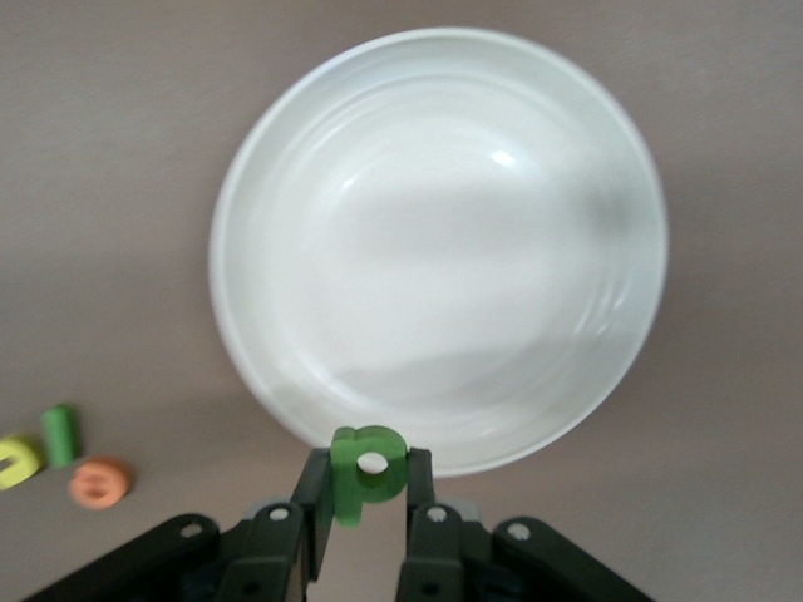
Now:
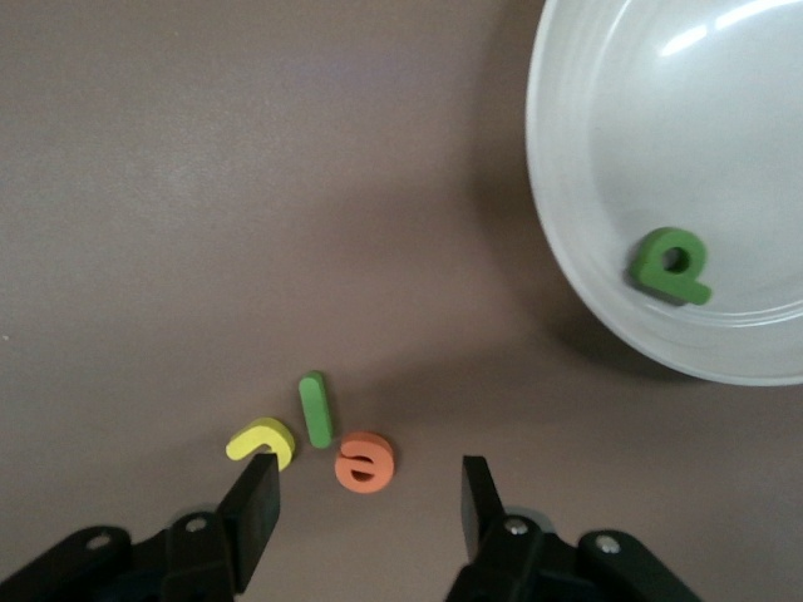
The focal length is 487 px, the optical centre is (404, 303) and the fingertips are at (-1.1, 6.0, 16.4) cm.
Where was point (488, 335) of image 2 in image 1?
[214, 394]
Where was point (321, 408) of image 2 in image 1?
[66, 435]
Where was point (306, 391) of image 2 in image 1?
[48, 422]
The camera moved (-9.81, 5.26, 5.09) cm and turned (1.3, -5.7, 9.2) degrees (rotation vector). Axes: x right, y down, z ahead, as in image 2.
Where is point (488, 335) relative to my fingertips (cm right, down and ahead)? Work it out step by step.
In image 1: (214, 394)
Lens distortion: small
Without the rotation = (214, 394) rotated by (-1.3, 5.7, -9.2) degrees = (284, 427)
Disparity in x = 284 - 488 = -204 px
Pixels from centre = 284 - 404 = -120 px
Depth = (focal length * move right - pixels from centre * move ahead) / disparity = (487 * (-9.81) - (-120) * 5.09) / (-204) = (-4777.47 - (-610.8)) / (-204) = -4166.67 / (-204) = 20.4 cm
Right of the camera = (x - centre x) * depth / focal length = (488 - 404) * 20.4 / 487 = 3.5 cm
Down from the camera = (y - centre y) * depth / focal length = (335 - 303) * 20.4 / 487 = 1.3 cm
Offset = (right, down, depth) - fingertips = (3.5, 1.3, 20.4) - (-1.1, 6.0, 16.4) = (4.6, -4.7, 4.0) cm
Between the fingers? no
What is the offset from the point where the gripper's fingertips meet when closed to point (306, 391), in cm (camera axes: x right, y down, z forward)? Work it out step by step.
In image 1: (48, 422)
Lens distortion: small
Without the rotation = (48, 422) rotated by (-1.3, 5.7, -9.2) degrees = (138, 475)
Disparity in x = 138 - 306 = -168 px
Pixels from centre = 138 - 404 = -266 px
Depth = (focal length * move right - pixels from centre * move ahead) / disparity = (487 * (-9.81) - (-266) * 5.09) / (-168) = (-4777.47 - (-1353.94)) / (-168) = -3423.53 / (-168) = 20.4 cm
Right of the camera = (x - centre x) * depth / focal length = (306 - 404) * 20.4 / 487 = -4.1 cm
Down from the camera = (y - centre y) * depth / focal length = (391 - 303) * 20.4 / 487 = 3.7 cm
Offset = (right, down, depth) - fingertips = (-4.1, 3.7, 20.4) - (-1.1, 6.0, 16.4) = (-3.0, -2.3, 4.0) cm
Between the fingers? no
